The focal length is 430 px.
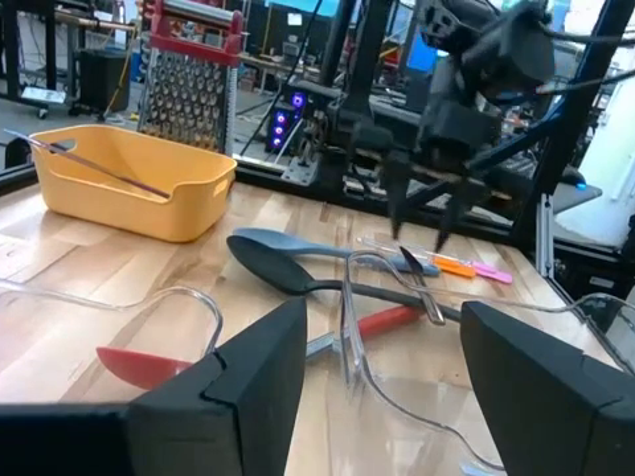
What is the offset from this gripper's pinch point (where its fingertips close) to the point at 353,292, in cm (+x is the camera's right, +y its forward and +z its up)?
(2.3, 36.4, -4.0)

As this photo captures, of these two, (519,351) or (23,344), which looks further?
(23,344)

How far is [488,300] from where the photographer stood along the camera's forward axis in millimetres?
547

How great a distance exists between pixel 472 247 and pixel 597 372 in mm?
698

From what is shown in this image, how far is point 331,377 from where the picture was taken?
13.98 inches

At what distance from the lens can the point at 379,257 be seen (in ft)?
1.894

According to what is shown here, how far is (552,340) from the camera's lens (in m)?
0.078

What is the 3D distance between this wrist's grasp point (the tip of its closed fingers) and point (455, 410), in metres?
0.285

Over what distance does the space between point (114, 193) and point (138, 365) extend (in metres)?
0.260

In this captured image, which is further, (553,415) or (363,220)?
(363,220)

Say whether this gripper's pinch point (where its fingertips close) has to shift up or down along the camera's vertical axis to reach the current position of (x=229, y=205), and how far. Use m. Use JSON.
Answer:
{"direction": "up", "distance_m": 0.069}

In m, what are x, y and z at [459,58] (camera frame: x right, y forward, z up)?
(0.135, 0.396, 0.169)

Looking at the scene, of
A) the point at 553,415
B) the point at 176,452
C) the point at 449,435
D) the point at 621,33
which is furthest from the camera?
the point at 621,33

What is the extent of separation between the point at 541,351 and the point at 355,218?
646mm

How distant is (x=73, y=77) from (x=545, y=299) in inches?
161.29

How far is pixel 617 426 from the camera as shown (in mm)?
51

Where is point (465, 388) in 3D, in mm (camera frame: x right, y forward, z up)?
(133, 375, -135)

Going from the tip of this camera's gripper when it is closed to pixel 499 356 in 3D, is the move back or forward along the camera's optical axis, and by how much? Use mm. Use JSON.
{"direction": "back", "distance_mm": 25}

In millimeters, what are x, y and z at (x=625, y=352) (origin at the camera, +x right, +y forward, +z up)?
(368, 483, -137)

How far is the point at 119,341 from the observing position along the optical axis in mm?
348

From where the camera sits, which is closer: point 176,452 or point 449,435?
point 176,452

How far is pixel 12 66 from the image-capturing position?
3420 millimetres

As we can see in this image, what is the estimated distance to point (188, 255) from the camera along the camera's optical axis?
494 millimetres

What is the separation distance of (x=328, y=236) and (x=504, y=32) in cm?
36.1

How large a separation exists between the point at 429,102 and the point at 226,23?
398 mm

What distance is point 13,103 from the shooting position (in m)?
3.456

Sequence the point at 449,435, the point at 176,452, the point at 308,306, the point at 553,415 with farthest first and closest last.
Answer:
1. the point at 308,306
2. the point at 449,435
3. the point at 553,415
4. the point at 176,452
